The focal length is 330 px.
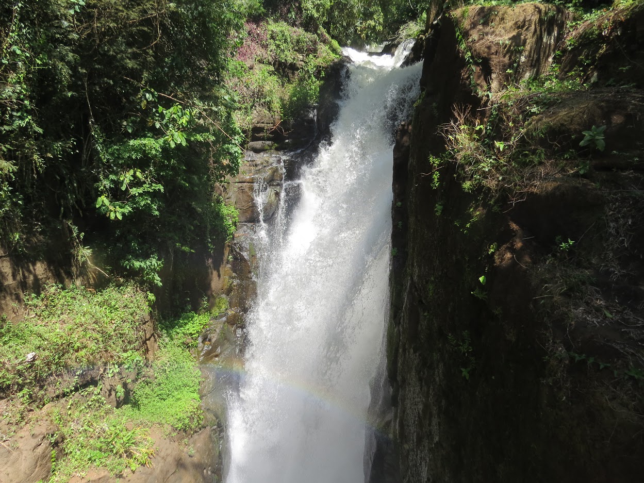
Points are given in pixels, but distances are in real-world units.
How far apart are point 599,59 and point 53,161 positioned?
27.0 ft

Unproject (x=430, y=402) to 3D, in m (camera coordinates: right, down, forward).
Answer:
(1.60, 2.38, 4.91)

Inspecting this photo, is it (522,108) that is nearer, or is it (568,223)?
(568,223)

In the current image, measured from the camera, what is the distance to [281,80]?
13.2 m

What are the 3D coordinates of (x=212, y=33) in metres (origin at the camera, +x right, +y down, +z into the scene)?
(-2.20, -4.18, 6.70)

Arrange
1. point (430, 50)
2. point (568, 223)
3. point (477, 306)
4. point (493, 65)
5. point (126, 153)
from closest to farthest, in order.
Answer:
point (568, 223) → point (477, 306) → point (493, 65) → point (126, 153) → point (430, 50)

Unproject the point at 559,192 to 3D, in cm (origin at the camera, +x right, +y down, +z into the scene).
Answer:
(240, -50, 337)

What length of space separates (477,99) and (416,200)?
198cm

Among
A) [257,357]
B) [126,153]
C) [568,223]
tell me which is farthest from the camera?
[257,357]

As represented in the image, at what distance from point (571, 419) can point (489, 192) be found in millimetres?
2529

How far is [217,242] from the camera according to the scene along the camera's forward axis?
9695mm

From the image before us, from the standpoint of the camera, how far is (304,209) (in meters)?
11.4

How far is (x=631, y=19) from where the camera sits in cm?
378

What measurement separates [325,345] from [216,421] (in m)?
3.19

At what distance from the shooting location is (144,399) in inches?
269

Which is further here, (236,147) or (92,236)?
(236,147)

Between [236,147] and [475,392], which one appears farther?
[236,147]

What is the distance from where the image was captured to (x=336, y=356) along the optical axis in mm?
8773

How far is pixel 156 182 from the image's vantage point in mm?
6965

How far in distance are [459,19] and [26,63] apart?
6751 mm

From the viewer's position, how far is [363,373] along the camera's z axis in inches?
330

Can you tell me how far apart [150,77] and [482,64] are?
572 centimetres

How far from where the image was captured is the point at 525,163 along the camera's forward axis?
3.87m
